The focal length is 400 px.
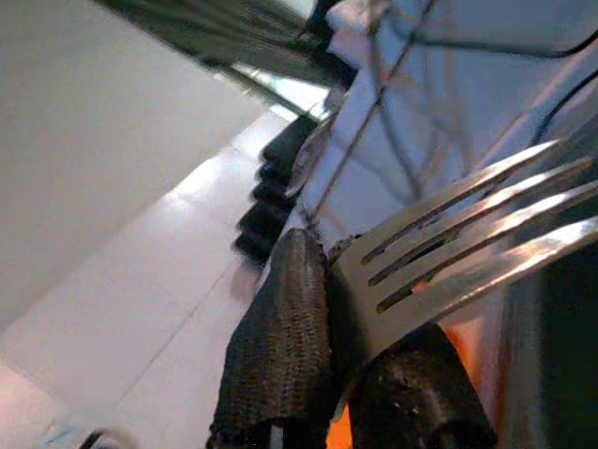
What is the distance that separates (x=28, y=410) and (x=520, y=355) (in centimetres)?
89.5

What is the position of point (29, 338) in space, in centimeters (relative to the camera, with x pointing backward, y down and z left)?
(-84.3, 24.6, 58.1)

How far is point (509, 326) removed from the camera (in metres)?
0.319

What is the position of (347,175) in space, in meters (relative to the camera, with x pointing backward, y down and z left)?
(-0.634, -0.080, -0.080)

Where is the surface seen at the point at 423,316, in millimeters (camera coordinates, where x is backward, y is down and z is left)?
(-63, 15, -20)

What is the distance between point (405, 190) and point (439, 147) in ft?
0.282

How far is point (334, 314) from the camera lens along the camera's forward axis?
0.227 ft

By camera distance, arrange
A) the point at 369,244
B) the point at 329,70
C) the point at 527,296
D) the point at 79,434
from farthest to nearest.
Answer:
the point at 79,434 > the point at 329,70 > the point at 527,296 > the point at 369,244

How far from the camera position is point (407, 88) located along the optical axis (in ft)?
1.640

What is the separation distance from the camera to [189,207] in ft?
3.662

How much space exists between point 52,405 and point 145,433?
0.632 ft

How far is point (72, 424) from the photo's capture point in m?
0.779

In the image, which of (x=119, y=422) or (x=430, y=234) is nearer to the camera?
(x=430, y=234)

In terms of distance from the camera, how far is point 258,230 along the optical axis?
0.908 meters

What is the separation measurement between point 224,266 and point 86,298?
33.1cm

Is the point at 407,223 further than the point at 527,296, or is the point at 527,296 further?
the point at 527,296

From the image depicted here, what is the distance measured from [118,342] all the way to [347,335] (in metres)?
0.946

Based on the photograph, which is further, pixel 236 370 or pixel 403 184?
pixel 403 184

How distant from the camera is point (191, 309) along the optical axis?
37.70 inches

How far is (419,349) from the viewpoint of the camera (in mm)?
60

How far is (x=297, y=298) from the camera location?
6.7 centimetres

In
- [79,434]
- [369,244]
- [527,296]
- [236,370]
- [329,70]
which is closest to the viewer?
[236,370]

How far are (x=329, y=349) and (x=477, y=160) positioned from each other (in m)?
0.528
